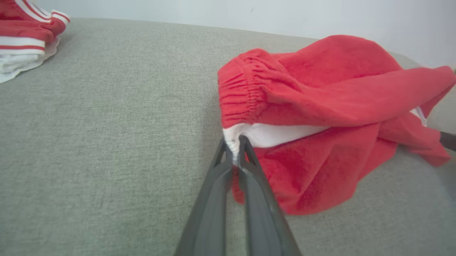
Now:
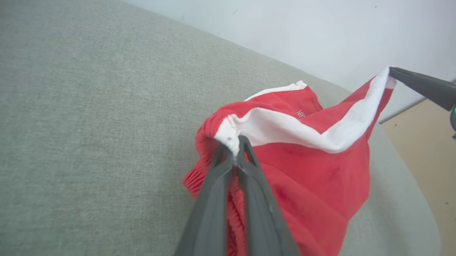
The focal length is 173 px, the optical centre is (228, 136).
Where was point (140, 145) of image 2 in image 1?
[201, 95]
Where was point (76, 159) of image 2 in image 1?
[158, 105]
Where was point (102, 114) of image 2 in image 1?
[170, 79]
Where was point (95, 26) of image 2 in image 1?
[149, 34]
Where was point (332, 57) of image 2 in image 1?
[360, 23]
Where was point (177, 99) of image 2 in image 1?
[222, 65]
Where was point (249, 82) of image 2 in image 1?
[280, 49]
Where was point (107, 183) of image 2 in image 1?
[184, 118]
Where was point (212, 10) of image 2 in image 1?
[231, 15]
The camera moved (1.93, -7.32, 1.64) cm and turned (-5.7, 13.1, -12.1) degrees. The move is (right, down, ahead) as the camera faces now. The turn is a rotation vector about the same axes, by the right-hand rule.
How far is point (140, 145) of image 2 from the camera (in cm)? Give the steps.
Same point in image 1: (201, 95)
Lens distortion: small
Corrected for the turn = (201, 95) rotated by (5.7, -13.1, 12.1) degrees = (169, 64)
Shift in y = 64 - 145 = -81 px
Pixels from centre = 64 - 136 = -72 px
Depth = (focal length × move down - pixels from centre × move ahead) / shift = (173 × (-7.32) - (-72) × 1.64) / (-81) = (-1266.36 - (-118.08)) / (-81) = -1148.28 / (-81) = 14.2 cm
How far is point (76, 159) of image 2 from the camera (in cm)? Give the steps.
Same point in image 1: (158, 105)
Lens distortion: too large to triangulate
Depth by eye ≈ 11.5 cm
